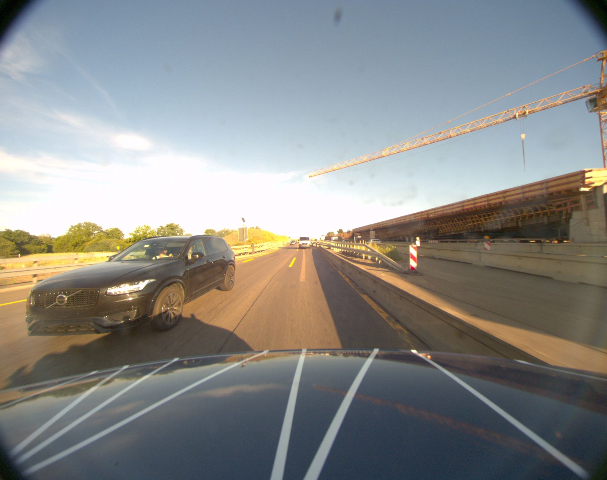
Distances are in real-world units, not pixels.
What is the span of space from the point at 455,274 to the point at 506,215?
2487 cm

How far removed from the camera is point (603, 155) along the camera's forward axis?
1348 inches

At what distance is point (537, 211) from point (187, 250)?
33.1 metres

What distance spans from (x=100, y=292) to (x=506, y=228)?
1413 inches

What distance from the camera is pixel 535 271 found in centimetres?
773

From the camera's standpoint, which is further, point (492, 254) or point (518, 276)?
point (492, 254)

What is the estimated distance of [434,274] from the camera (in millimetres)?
9264

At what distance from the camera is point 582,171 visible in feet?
51.4

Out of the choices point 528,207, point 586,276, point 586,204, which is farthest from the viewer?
point 528,207

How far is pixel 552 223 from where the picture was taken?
21.2 m

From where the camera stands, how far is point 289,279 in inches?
356

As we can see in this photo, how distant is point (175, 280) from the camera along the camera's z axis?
403 cm

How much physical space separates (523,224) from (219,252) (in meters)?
29.8

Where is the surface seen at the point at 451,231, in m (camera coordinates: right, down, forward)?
(22.68, -1.65, 32.96)

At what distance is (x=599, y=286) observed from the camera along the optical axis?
19.0 feet

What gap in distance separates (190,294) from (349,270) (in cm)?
552

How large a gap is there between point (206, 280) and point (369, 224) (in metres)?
61.2

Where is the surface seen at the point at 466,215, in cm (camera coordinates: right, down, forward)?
(2161, -360, 2848)

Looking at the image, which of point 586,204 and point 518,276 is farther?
point 586,204

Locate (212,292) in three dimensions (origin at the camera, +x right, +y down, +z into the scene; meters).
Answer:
(-2.43, 1.32, 5.61)

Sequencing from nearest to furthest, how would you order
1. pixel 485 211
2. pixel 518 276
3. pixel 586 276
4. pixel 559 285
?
1. pixel 586 276
2. pixel 559 285
3. pixel 518 276
4. pixel 485 211

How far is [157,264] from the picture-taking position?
5.45 meters

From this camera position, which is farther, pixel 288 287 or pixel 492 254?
pixel 492 254
